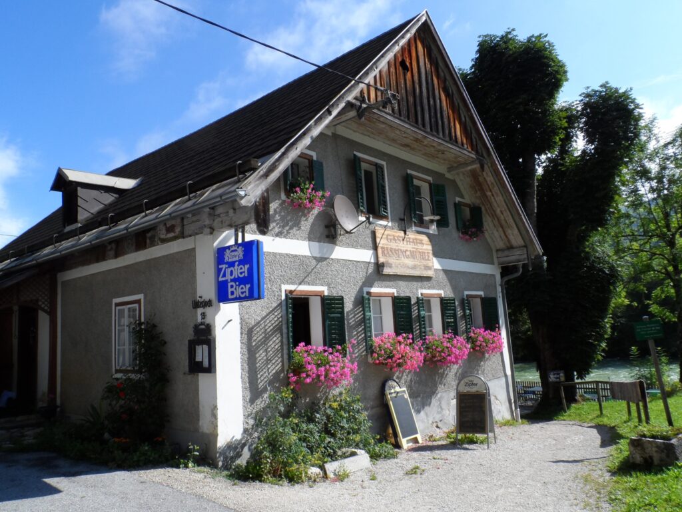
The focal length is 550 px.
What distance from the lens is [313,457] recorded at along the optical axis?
23.3 ft

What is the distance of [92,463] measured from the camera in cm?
700

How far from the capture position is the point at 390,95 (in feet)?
29.3

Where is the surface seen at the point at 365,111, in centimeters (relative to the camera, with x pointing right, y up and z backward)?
(39, 231, -870)

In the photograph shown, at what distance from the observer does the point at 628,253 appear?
973 inches

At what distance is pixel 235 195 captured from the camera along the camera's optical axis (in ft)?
20.2

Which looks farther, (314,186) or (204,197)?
(314,186)

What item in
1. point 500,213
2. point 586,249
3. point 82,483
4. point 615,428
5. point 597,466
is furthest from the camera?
point 586,249

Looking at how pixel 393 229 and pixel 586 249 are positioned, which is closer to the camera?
pixel 393 229

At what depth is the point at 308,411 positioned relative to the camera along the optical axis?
7.89m

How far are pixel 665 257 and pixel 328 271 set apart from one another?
2070cm

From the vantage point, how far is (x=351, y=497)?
6.09 metres

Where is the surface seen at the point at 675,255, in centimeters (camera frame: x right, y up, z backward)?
(1431, 1, -2334)

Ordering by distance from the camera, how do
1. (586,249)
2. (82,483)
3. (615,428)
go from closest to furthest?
(82,483), (615,428), (586,249)

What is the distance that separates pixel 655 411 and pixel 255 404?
11.3 metres

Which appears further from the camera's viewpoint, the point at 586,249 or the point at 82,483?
the point at 586,249

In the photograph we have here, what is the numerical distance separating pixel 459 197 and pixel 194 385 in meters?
7.75

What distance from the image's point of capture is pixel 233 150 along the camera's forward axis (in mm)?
8523

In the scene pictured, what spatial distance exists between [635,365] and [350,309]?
21.9 metres

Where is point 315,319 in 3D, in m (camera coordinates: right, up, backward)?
(-0.40, -1.00, -8.59)

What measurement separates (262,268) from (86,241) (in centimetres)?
319

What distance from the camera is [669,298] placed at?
34344 millimetres

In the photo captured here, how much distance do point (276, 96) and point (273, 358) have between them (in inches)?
252
